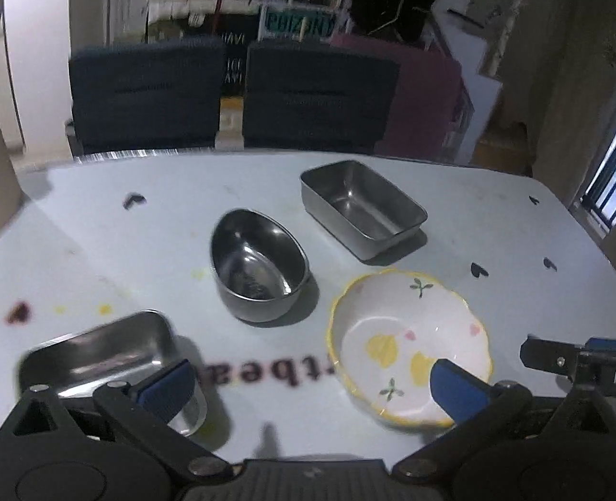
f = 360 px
Q1. Of pixel (43,94) and pixel (270,265), which is a longer way from the camera?
(a) pixel (43,94)
(b) pixel (270,265)
A1. a

Q2. What's the depth to pixel (561,120)?
(a) 9.906 metres
(b) 2.127 metres
(c) 4.590 metres
(d) 21.379 metres
A2. b

Q3. Not the pixel distance, the real one: how far is pixel (111,269) from pixel (561,120)?
(a) 6.137 metres
(b) 2.993 metres
A3. b

Q4. What's the distance to pixel (111,269) from the camera position?
(a) 0.483 metres
(b) 0.323 metres
(c) 1.079 metres
(d) 0.722 metres
A4. b

Q5. How much is the distance from pixel (426,281) to pixel (43,94)?
(a) 2.198 metres
(b) 1.101 metres
A5. a

Q6. Could you check if pixel (387,97) is closer to the camera than 1.9 metres?
(a) No
(b) Yes
A6. b

